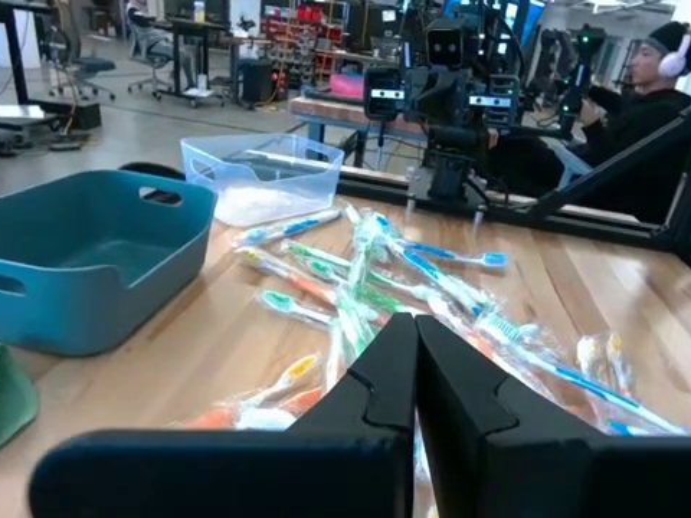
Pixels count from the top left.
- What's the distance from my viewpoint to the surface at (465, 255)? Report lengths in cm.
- I'd estimate 59.2 cm.
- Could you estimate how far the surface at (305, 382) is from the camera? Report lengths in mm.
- Roughly 332 mm.
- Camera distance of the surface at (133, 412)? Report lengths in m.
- About 0.306 m from the camera.
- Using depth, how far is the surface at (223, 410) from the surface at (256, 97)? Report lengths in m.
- It comes to 5.238 m.
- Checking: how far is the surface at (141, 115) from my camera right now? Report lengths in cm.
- The surface at (141, 115) sits about 489.4 cm away.
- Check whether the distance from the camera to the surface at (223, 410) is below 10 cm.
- No.
